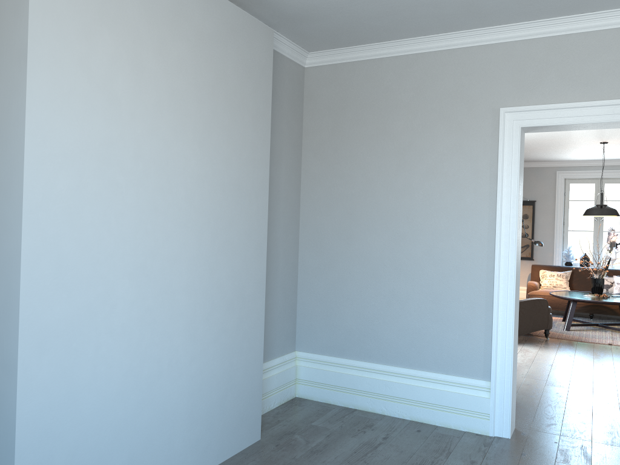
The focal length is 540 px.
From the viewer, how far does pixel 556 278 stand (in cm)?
926

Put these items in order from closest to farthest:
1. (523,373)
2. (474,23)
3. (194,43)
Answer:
(194,43) → (474,23) → (523,373)

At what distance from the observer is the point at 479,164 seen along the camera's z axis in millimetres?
3691

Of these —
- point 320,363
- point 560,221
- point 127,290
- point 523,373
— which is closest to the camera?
point 127,290

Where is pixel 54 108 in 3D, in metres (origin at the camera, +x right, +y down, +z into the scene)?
(-0.98, -0.46, 2.06)

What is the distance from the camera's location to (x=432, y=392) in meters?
3.78

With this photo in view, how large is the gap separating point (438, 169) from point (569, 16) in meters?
1.24

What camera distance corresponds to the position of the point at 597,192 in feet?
32.0

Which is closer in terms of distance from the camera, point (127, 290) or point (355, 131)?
point (127, 290)

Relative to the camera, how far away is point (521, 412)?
4.09 metres

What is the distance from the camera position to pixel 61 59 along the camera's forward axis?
2078 millimetres

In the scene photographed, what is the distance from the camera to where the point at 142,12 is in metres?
2.44

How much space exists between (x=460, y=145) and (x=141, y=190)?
227 centimetres

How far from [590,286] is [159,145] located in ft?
28.6

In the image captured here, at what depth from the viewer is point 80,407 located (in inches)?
86.7

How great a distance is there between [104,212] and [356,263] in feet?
7.33

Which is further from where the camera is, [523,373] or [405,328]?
[523,373]

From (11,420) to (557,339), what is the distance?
6708 millimetres

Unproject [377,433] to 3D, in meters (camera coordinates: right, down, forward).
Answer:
(0.45, 1.36, 3.58)

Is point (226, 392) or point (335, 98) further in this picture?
point (335, 98)

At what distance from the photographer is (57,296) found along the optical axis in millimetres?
2095

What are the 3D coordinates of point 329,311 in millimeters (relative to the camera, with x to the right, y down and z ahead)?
(150, 648, 4218)

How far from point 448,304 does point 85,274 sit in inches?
98.0
